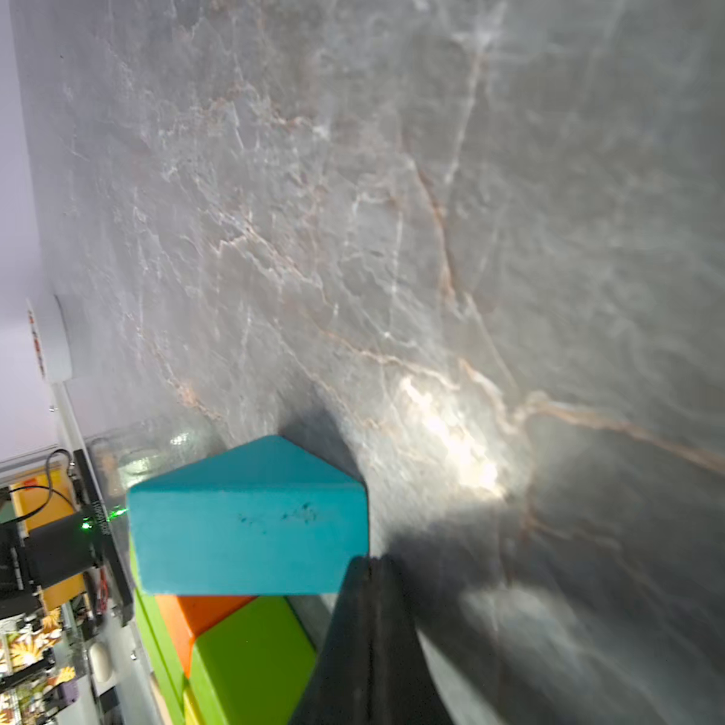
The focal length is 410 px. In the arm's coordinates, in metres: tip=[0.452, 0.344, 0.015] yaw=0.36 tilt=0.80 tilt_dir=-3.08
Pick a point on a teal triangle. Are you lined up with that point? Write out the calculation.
Teal triangle: at (248, 534)
Where the gripper would land, going straight down: (382, 572)
Error right in the picture ~ -0.020 m
Error up in the picture ~ 0.012 m
Picture right, in the arm's axes = (cos(yaw), sin(yaw)) = (cos(0.36), sin(0.36)) = (0.936, 0.352)
Picture up, in the arm's axes = (-sin(yaw), cos(yaw)) = (-0.352, 0.936)
Move = error right * picture right + error up * picture up = -0.020 * (0.936, 0.352) + 0.012 * (-0.352, 0.936) = (-0.023, 0.004) m
Target = tip + move = (0.452, 0.344) + (-0.023, 0.004) = (0.429, 0.348) m
Distance to move = sqrt((-0.023)**2 + 0.004**2) = 0.023 m
Lined up (within 0.02 m)? 0.023 >= 0.02, so no
